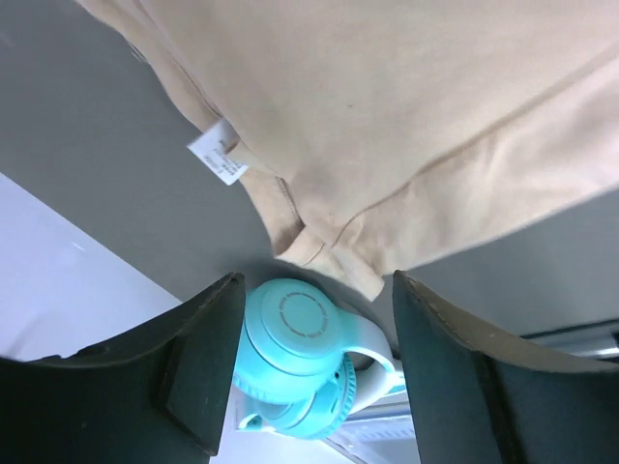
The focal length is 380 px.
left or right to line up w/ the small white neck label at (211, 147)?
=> Easy: left.
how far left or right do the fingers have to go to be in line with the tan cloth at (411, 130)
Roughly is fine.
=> Approximately 4 cm right.
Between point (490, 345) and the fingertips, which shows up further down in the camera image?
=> Point (490, 345) is further down in the camera image.
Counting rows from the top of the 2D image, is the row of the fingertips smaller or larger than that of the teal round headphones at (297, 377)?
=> The row number is smaller for the fingertips.
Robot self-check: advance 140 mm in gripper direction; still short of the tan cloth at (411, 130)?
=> no
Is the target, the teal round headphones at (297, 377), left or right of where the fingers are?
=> Looks like left.
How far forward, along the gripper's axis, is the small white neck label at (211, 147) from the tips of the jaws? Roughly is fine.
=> Roughly 8 cm ahead of the tips.
